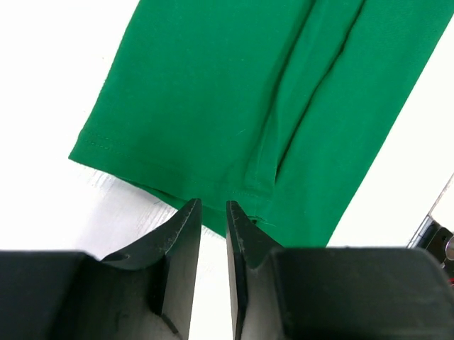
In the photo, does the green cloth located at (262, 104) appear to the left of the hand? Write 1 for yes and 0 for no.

0

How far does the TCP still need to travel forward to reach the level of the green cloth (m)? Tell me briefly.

The green cloth: 0.092 meters.

